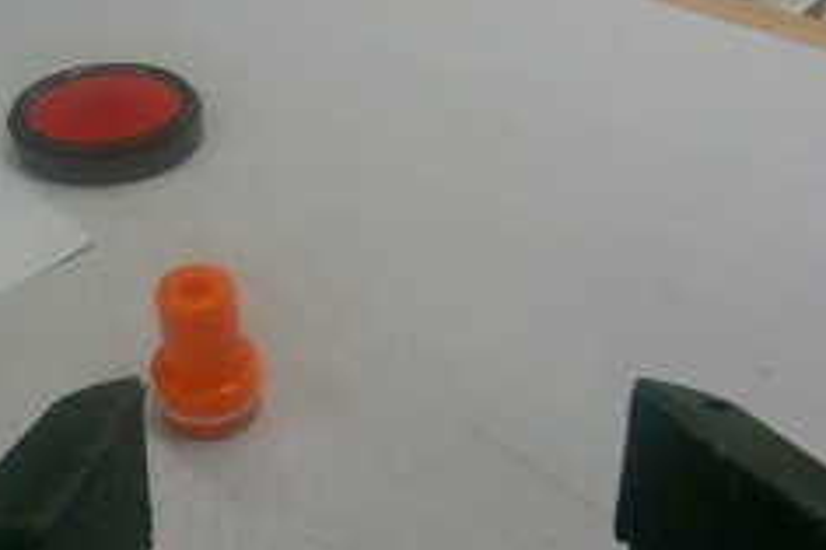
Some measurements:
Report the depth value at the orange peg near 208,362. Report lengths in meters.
0.17 meters
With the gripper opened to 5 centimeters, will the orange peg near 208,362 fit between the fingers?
yep
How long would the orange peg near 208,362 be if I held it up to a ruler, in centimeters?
4 centimeters
